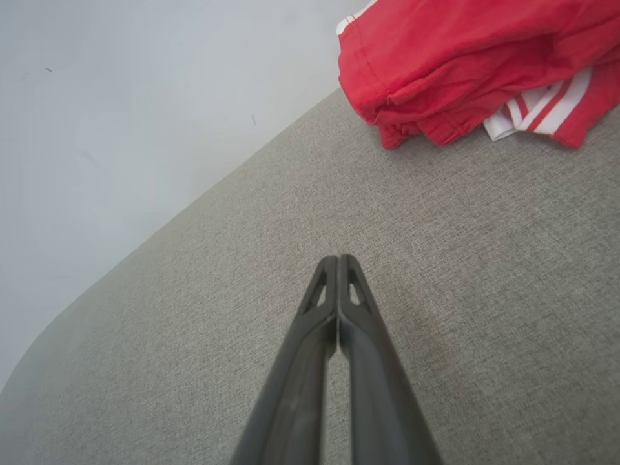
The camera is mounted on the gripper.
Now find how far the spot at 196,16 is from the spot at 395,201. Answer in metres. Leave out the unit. 0.465
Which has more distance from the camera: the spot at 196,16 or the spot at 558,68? spot at 196,16
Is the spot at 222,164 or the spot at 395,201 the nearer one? spot at 395,201
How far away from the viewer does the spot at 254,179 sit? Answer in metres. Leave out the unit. 0.338
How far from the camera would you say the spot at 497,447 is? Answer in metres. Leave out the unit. 0.091
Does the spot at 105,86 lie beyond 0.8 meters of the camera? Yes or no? no
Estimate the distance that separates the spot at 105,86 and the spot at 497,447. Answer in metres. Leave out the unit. 0.646
